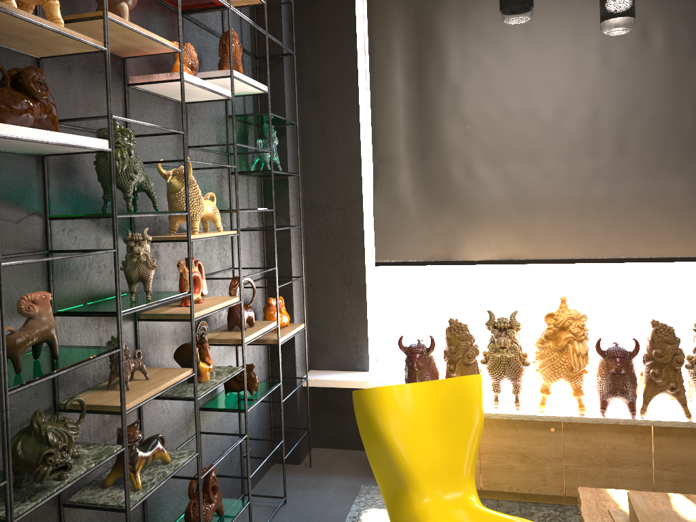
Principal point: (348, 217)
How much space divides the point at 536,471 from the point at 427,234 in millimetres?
1581

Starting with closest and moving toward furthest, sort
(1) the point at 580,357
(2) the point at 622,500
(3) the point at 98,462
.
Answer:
(3) the point at 98,462, (2) the point at 622,500, (1) the point at 580,357

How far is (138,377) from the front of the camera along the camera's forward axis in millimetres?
2406

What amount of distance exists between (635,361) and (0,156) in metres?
3.91

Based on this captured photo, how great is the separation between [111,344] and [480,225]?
2.51 metres

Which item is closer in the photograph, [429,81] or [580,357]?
[580,357]

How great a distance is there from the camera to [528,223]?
12.9 feet

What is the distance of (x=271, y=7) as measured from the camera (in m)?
4.00

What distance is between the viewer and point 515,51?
3.92 meters

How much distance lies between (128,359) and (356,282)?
216 centimetres

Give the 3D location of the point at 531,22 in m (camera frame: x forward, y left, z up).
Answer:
(3.90, -1.19, 1.27)

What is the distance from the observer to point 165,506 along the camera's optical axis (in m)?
2.76

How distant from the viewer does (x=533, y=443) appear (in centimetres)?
337

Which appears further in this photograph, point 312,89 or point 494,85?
point 312,89

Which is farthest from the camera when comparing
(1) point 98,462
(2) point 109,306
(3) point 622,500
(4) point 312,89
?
(4) point 312,89

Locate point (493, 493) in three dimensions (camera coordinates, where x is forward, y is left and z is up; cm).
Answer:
(346, -84, -159)

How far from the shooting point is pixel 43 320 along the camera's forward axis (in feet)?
6.01

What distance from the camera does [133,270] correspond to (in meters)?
2.24

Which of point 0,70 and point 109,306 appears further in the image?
point 109,306

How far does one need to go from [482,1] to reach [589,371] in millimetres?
2560

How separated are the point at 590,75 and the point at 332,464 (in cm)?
306

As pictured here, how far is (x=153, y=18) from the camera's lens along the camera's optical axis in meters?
2.80

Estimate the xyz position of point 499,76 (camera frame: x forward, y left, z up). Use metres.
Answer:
(3.95, -1.00, 0.93)
